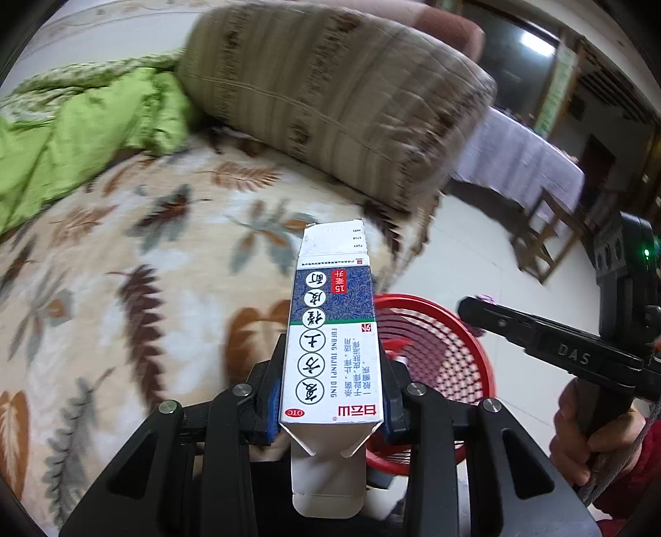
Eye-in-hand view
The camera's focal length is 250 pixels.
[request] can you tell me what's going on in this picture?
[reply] a black gripper is holding a small printed box in front of a bed, with a basket on the floor and someone's hand on a device at the right.
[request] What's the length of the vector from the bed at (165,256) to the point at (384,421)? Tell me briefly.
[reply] Estimated: 31.5cm.
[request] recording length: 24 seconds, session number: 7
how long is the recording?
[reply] 24 seconds
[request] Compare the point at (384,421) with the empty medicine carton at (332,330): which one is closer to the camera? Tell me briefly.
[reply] The point at (384,421), by the look of it.
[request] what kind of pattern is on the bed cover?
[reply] a leaf print
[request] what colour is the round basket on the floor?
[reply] the basket is red.
